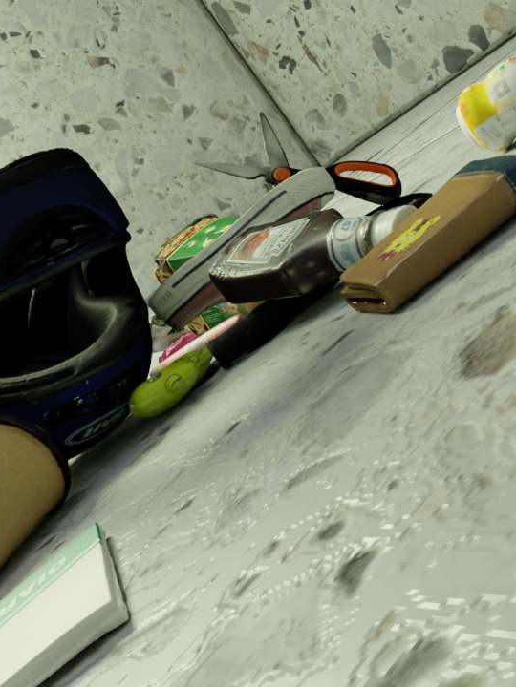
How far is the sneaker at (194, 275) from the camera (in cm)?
81.9
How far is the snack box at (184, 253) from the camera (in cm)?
97.4
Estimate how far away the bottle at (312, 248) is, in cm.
65.6
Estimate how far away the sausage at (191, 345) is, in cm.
86.8
